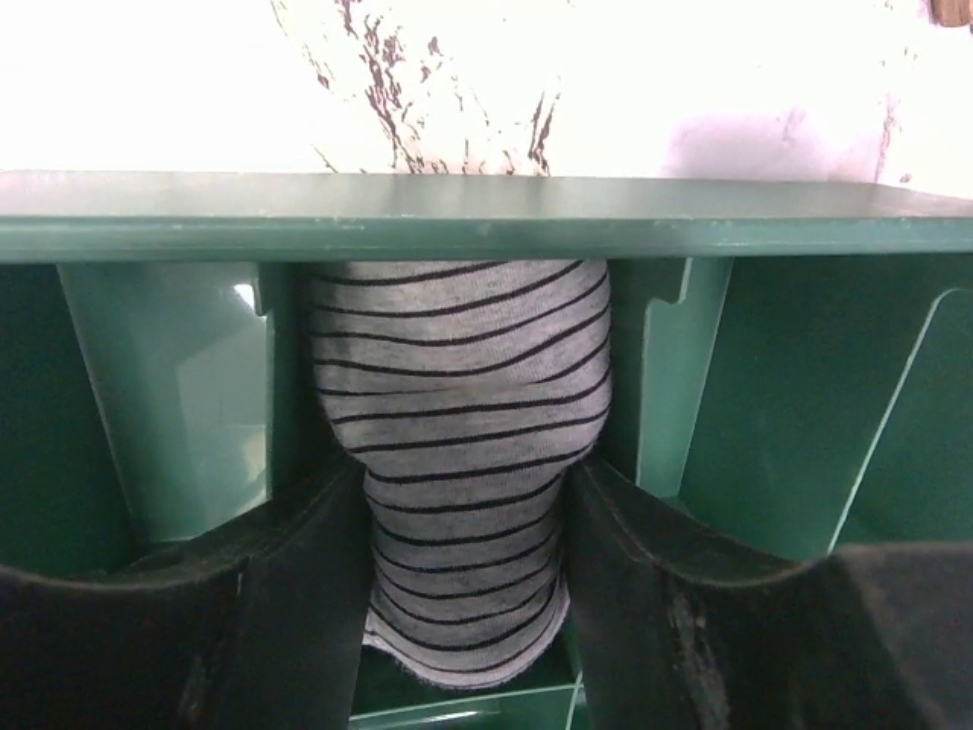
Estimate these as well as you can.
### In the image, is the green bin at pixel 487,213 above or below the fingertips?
The green bin at pixel 487,213 appears above the fingertips in the image.

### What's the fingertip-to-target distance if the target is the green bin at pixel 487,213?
8.0 cm, roughly.

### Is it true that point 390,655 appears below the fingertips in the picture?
Yes.

